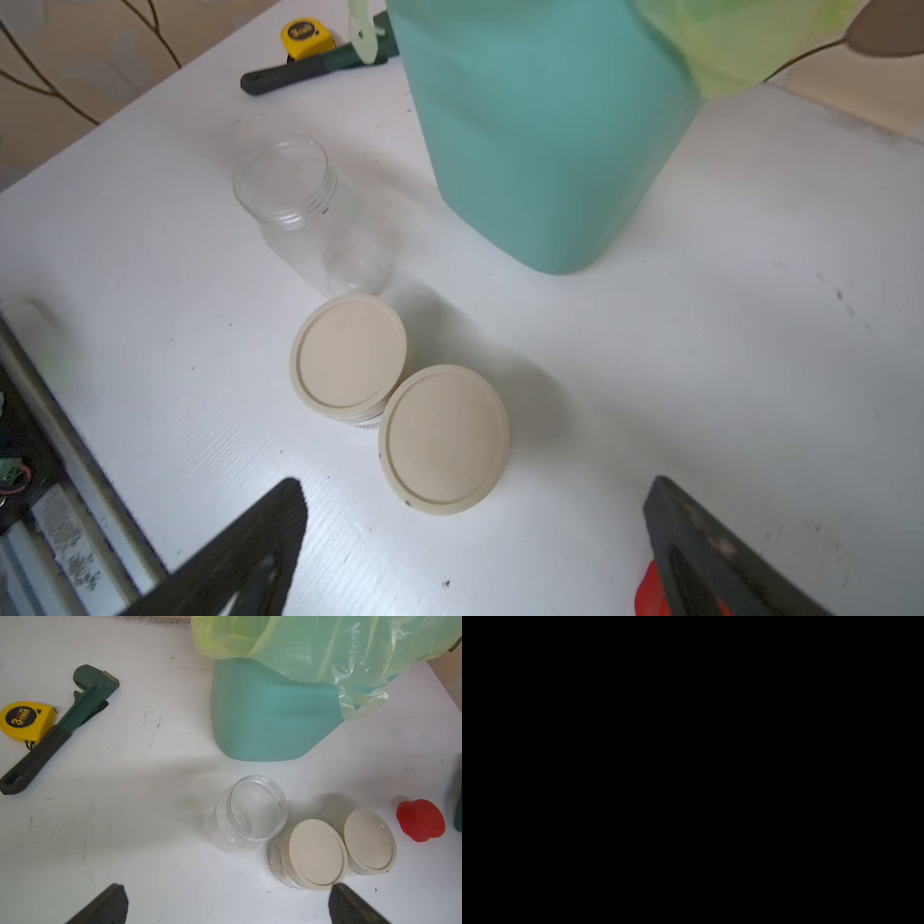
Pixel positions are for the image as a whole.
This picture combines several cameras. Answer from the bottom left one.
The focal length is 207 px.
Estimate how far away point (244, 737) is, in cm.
29.1
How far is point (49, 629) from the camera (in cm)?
39.2
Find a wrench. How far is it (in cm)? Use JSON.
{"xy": [61, 727], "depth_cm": 30.8}
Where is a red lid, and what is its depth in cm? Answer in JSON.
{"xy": [420, 819], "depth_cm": 35.7}
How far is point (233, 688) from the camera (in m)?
0.237
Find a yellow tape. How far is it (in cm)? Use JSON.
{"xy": [25, 720], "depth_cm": 29.1}
